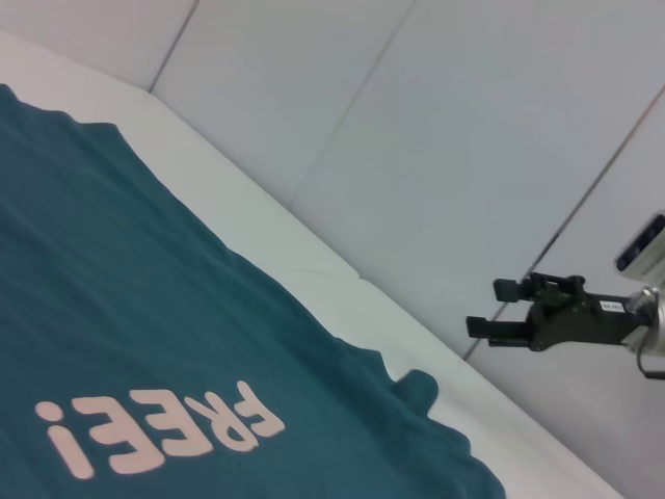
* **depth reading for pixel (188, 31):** 115.3 cm.
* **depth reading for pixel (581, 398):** 81.1 cm.
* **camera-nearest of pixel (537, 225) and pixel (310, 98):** Pixel (537, 225).
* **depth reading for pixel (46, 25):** 97.9 cm.
